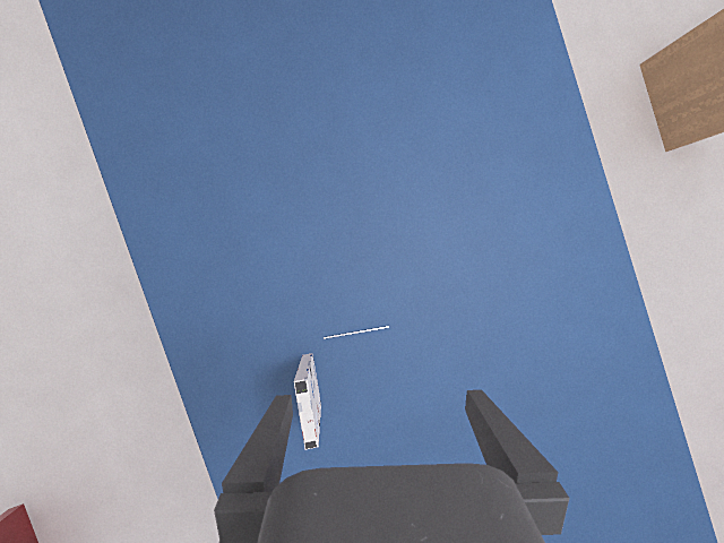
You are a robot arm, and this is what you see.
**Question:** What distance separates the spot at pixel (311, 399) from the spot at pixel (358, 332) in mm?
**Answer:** 111 mm.

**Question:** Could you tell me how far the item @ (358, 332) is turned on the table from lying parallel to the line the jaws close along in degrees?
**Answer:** 8°.

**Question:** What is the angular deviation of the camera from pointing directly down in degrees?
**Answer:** 5°.

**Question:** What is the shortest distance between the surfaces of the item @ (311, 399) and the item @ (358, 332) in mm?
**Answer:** 21 mm.

